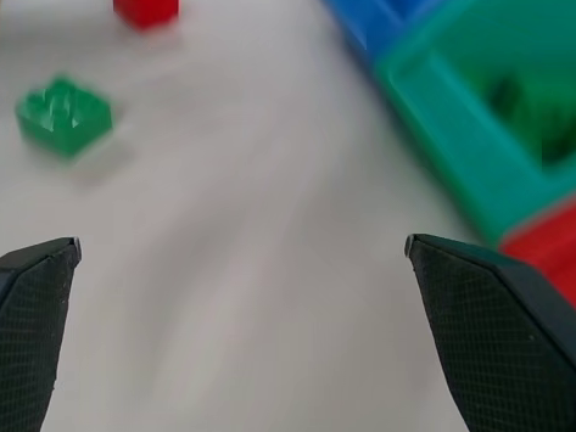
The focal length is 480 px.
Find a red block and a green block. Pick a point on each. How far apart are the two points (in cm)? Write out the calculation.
Red block: pixel (145, 3), depth ≈ 30.2 cm
Green block: pixel (63, 116), depth ≈ 21.9 cm
Offset in the image plane ≈ 9.3 cm
Depth offset = 30.2 − 21.9 = 8.3 cm
Total distance = √(offset in the image plane² + depth offset²) = √(9.3² + 8.3²) = 12.5 cm
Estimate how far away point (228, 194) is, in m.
0.224
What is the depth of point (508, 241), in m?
0.171
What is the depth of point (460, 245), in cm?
9.0
